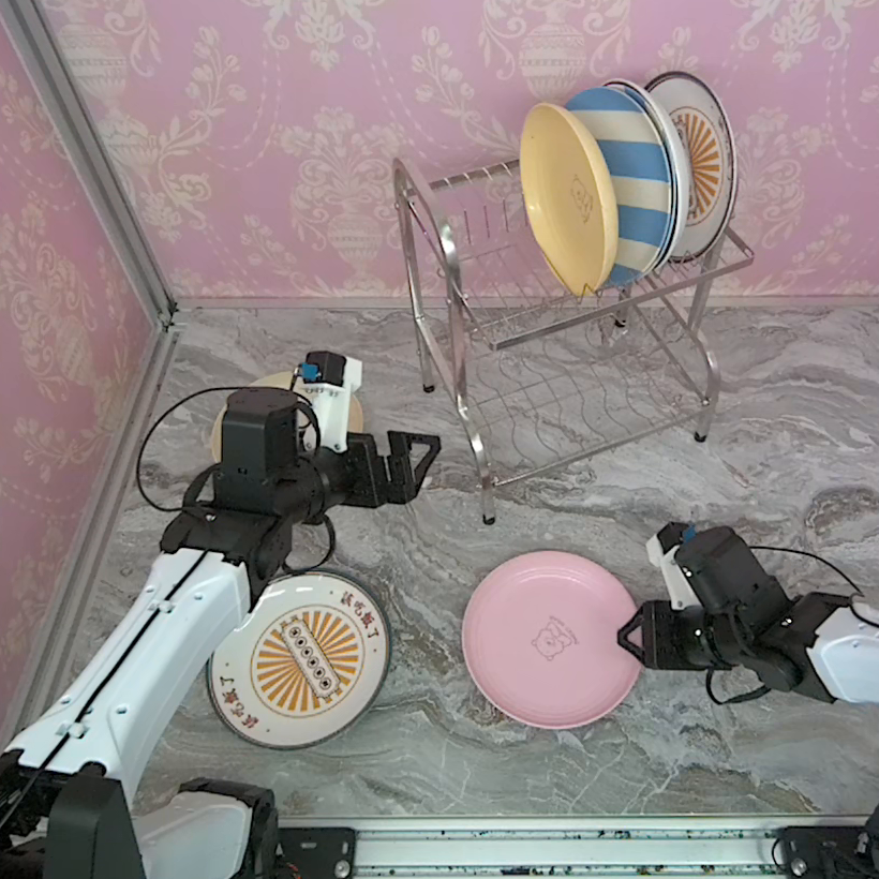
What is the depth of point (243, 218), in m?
1.155
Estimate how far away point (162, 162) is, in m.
1.081
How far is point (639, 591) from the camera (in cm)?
94.2
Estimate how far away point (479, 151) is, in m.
1.059
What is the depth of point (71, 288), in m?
1.035
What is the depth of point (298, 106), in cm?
101.5
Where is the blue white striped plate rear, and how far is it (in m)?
(645, 190), 0.790 m
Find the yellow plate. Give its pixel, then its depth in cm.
(569, 209), 86.0 cm
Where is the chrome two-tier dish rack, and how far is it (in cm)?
(540, 377), 107.6 cm
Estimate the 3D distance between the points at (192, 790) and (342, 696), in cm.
21.7
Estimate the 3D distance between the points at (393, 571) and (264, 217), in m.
0.548
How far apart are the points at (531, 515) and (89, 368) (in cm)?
62.8
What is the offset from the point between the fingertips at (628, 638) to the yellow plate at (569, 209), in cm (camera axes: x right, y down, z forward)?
-6.8, -47.3, -2.9
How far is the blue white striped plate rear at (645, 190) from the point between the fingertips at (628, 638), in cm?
48.7
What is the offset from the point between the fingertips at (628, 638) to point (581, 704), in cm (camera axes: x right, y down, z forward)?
-5.7, 5.5, -4.6
